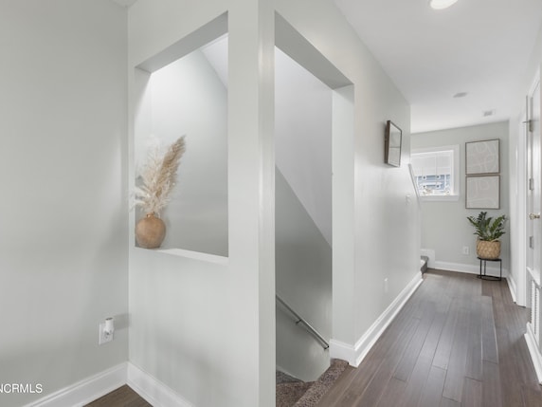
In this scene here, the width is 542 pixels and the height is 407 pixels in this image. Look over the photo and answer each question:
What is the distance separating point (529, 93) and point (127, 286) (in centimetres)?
353

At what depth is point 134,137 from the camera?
1.80 meters

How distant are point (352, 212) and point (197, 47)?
1465 millimetres

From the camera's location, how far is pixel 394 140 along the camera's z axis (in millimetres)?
2870

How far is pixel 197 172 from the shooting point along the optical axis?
2.41 m

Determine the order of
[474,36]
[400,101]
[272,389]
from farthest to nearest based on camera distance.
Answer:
1. [400,101]
2. [474,36]
3. [272,389]

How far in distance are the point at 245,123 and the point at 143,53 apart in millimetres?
1026

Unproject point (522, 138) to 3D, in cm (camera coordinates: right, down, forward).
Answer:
(270, -70, 314)

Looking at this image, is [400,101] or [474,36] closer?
[474,36]

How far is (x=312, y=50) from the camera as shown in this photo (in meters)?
1.63

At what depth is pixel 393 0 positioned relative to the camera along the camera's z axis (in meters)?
1.77

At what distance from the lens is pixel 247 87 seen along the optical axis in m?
1.22

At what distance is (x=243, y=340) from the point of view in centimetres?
125

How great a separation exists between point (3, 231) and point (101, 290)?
609 millimetres

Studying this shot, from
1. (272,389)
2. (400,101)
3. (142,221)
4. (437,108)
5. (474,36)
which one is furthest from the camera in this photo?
(437,108)

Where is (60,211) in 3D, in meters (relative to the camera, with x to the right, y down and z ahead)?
(-1.17, 0.04, 1.53)

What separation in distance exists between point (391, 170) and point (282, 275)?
172 cm

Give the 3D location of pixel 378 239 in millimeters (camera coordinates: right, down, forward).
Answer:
(950, 318, 2543)

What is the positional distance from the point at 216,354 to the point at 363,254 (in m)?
1.34

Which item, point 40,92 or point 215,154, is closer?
point 40,92

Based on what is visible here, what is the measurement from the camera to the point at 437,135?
16.6 feet

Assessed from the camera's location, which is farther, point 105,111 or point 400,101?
point 400,101

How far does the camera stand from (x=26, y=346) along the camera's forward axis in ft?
4.61
